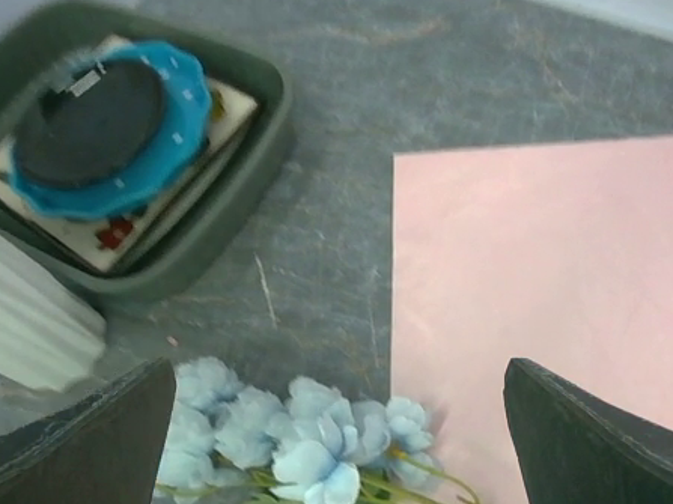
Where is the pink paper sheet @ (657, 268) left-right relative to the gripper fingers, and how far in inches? 9.2 inches to the right
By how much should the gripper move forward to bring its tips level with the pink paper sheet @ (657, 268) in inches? roughly 8.3 inches
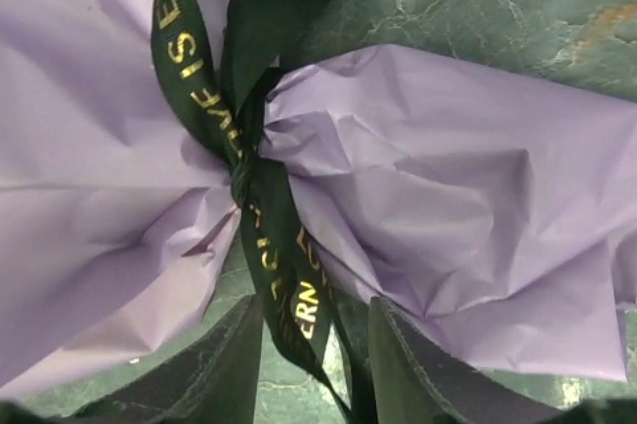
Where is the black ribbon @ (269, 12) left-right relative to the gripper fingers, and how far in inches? 0.6 inches to the left
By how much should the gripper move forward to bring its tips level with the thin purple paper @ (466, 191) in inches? roughly 1.6 inches
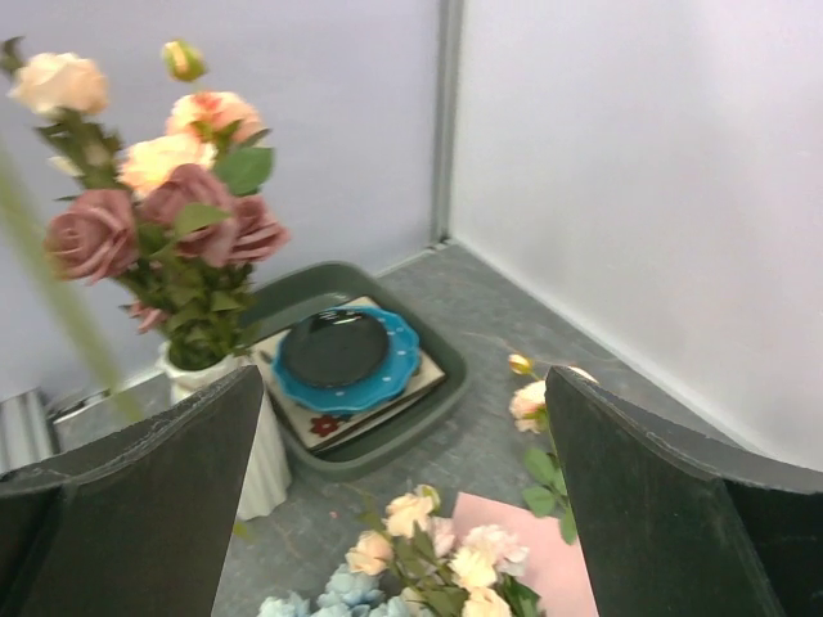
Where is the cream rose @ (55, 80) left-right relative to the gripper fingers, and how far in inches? 9.4 inches to the left
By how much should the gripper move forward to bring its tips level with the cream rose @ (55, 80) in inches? roughly 10.3 inches
